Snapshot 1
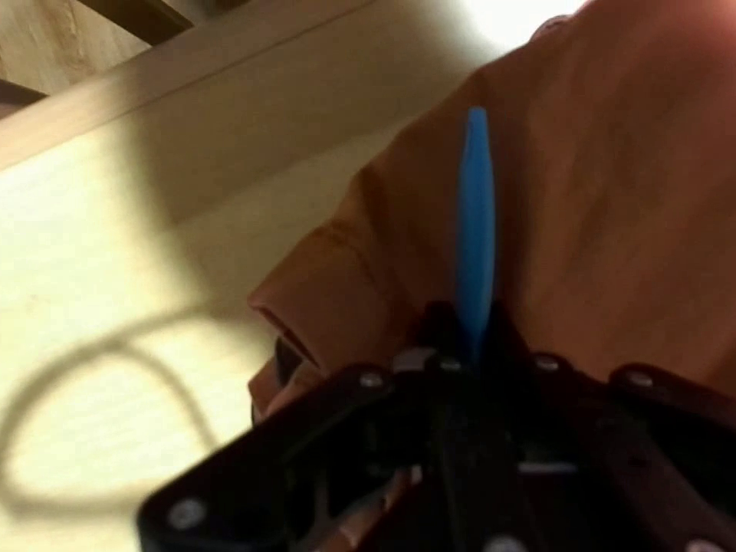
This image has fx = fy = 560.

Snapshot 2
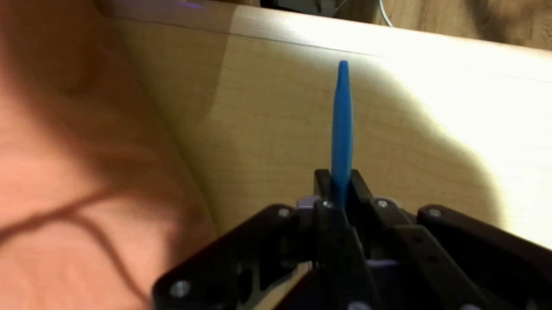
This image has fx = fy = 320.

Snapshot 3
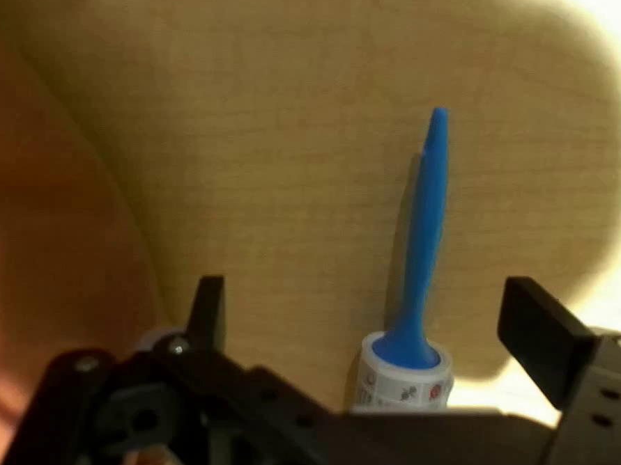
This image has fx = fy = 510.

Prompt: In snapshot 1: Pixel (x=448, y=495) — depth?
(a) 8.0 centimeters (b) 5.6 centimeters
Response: a

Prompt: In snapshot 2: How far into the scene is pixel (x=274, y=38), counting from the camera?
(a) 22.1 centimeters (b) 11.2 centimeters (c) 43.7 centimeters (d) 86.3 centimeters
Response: a

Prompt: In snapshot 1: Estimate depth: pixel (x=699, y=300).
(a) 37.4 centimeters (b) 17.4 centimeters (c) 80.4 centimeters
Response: b

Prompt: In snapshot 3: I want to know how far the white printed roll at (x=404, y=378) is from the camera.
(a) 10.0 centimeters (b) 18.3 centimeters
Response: b

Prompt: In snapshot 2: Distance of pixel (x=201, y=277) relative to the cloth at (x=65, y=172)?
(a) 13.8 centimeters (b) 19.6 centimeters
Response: a

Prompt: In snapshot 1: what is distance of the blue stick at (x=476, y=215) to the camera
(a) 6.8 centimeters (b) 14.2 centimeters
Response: b

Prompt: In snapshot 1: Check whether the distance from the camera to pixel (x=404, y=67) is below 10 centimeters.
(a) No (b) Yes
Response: a

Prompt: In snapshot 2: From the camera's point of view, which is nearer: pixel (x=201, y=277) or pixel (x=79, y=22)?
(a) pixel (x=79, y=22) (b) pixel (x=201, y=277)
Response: b

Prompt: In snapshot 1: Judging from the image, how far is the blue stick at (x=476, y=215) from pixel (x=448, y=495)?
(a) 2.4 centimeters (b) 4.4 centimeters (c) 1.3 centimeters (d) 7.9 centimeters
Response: d

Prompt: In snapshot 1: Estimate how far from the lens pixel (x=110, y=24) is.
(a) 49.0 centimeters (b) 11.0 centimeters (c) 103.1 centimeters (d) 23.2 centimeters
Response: c

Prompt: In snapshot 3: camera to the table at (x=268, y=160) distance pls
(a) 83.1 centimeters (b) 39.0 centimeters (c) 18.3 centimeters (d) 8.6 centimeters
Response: c

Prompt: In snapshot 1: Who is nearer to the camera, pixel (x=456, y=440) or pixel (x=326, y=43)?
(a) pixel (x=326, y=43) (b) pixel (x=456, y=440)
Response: b

